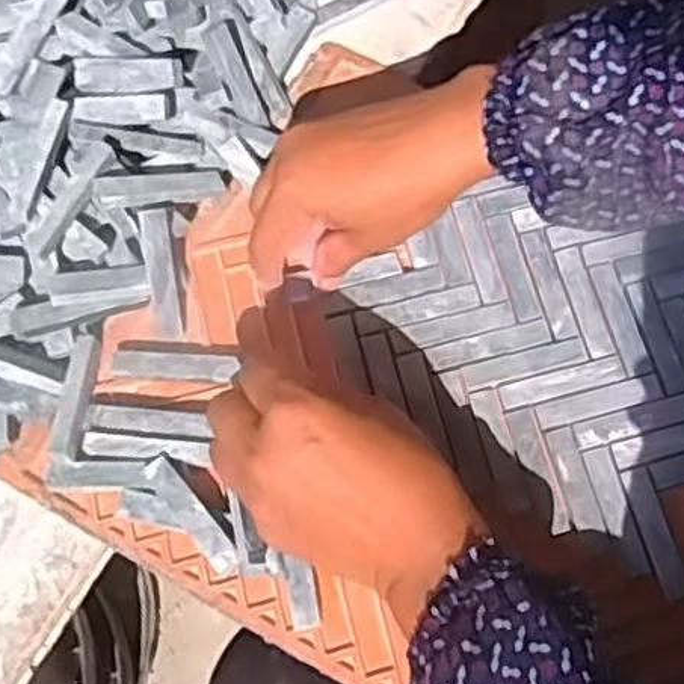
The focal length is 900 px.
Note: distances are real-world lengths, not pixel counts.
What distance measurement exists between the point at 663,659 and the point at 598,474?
8.9cm

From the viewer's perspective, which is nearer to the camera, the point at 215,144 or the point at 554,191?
the point at 554,191

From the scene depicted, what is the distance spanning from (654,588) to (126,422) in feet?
0.86

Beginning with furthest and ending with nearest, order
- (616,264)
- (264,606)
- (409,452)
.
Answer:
(616,264), (264,606), (409,452)

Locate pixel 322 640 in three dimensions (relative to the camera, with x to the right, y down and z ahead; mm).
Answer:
(-8, 136, 410)

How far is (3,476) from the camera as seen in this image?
0.45 metres

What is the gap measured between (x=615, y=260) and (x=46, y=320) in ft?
0.93

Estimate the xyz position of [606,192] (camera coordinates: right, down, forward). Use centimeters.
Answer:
(11.6, -6.5, 38.7)

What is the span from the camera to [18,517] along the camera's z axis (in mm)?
451

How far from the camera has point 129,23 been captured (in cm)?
48.4

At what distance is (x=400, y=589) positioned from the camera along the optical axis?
34.2 centimetres

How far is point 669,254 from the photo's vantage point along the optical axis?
457mm

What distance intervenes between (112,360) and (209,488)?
8.4cm

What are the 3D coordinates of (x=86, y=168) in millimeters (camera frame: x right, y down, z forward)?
(-120, -83, 463)

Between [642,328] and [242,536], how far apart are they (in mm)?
221

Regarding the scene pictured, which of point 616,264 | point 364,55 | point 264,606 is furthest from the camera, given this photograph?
point 364,55

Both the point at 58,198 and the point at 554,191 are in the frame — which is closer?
the point at 554,191

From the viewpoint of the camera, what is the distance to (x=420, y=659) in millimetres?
326

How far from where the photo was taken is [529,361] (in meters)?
0.45

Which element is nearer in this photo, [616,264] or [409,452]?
[409,452]

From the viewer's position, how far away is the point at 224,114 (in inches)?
19.14

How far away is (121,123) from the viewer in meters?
0.48

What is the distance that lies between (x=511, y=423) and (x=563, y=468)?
0.03m
